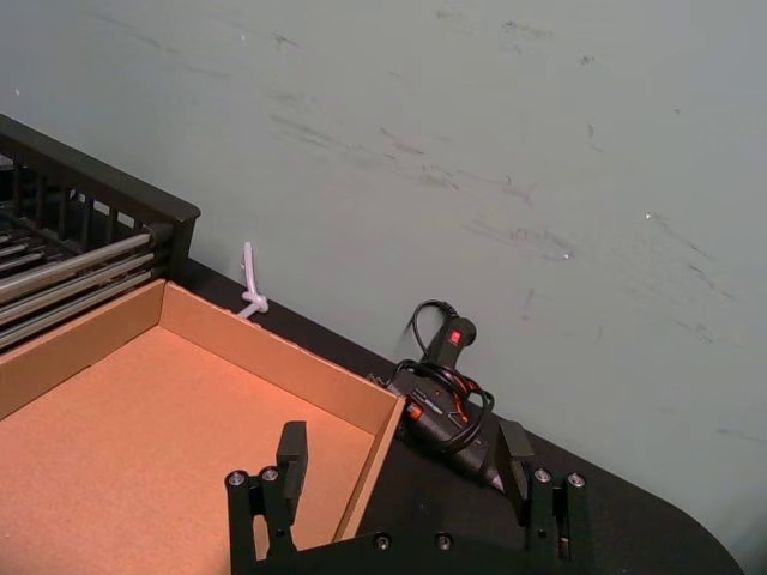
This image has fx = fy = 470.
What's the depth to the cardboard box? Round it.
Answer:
about 28 centimeters
